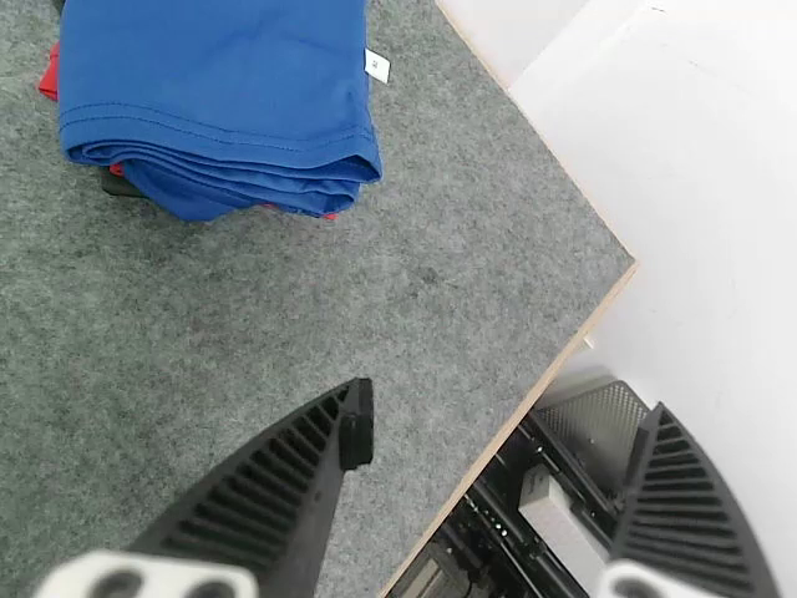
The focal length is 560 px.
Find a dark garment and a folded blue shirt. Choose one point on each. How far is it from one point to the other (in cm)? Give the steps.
Dark garment: pixel (118, 186), depth ≈ 28.2 cm
Folded blue shirt: pixel (213, 87), depth ≈ 26.9 cm
Gap in the image plane ≈ 6.8 cm
Depth gap = 28.2 - 26.9 = 1.3 cm
Straight-line distance = √(gap in the image plane² + depth gap²) = √(6.8² + 1.3²) = 6.9 cm
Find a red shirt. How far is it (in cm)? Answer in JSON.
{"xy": [50, 69], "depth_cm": 27.2}
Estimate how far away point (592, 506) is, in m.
1.050
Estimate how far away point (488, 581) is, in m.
1.089
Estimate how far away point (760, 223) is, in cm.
61.6
